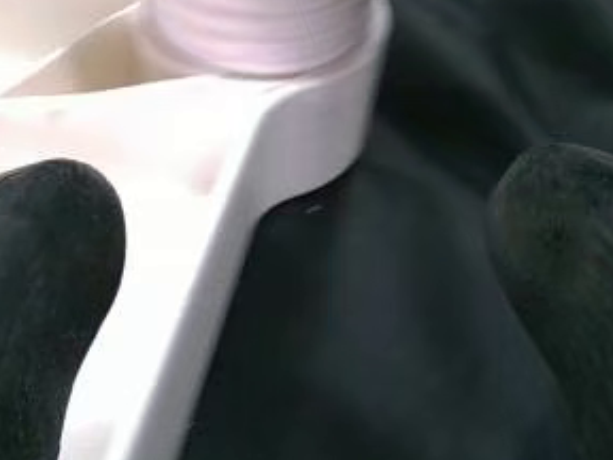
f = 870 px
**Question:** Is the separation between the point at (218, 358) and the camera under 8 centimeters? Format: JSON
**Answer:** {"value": false}

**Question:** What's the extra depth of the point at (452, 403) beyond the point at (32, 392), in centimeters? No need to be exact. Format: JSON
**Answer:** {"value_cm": 12}

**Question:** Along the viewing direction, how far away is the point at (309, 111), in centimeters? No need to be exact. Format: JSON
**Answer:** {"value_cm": 19}

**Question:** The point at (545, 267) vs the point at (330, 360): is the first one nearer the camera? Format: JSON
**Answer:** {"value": true}

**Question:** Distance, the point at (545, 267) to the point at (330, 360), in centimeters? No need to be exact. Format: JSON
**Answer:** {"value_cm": 11}

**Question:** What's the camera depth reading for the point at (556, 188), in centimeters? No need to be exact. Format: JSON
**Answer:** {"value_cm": 9}

